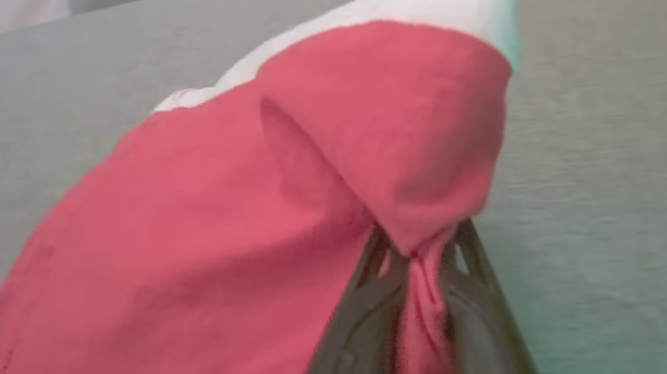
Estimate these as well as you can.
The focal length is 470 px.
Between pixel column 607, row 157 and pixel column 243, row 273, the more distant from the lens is pixel column 607, row 157.
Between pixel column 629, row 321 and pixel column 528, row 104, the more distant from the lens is pixel column 528, row 104.
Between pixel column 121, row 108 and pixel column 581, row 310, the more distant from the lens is pixel column 121, row 108.
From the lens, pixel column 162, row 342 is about 14 centimeters away.
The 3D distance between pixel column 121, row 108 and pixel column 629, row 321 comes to 24 centimeters.
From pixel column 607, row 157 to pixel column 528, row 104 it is 4 centimeters.
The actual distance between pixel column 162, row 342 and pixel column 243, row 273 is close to 3 centimeters.
